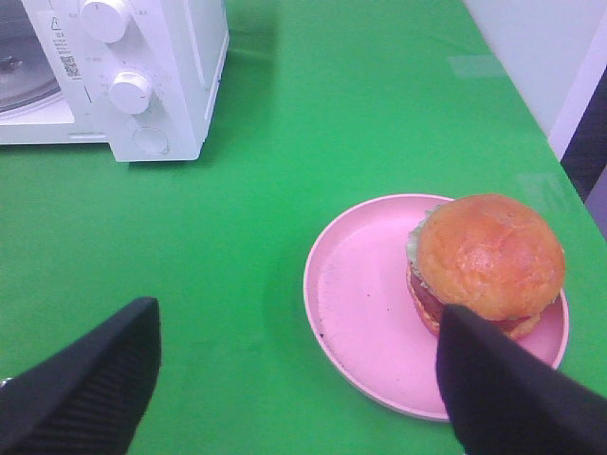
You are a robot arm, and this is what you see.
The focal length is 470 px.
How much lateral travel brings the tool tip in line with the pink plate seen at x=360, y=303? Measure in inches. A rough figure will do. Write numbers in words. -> right two inches
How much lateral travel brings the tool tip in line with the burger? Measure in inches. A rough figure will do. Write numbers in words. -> right five inches
